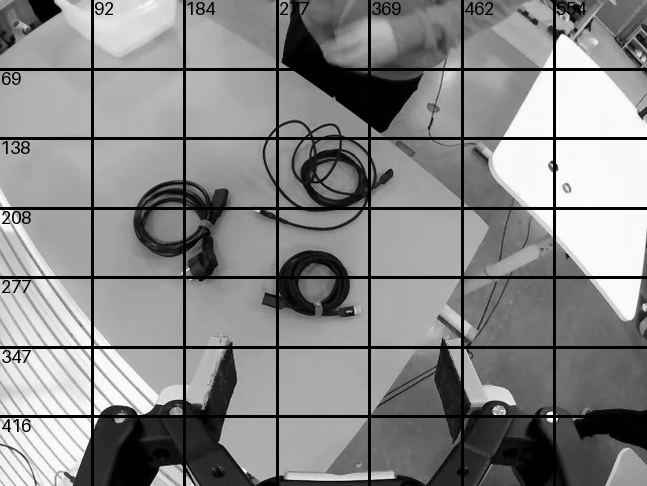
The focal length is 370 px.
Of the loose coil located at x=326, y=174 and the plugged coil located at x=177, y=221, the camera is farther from the loose coil.
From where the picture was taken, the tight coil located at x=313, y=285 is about 55.9 centimeters away.
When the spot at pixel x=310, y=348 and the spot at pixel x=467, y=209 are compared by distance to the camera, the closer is the spot at pixel x=310, y=348.
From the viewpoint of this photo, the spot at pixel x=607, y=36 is 361.5 centimeters away.
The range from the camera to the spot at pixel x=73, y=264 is 48.2 centimeters.
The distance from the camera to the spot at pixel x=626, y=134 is 103.4 centimeters.
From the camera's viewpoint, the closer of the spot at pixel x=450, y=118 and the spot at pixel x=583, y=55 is the spot at pixel x=583, y=55.
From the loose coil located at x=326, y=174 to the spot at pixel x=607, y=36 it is 610.1 centimeters.
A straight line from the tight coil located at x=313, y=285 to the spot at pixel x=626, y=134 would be 139.8 centimeters long.
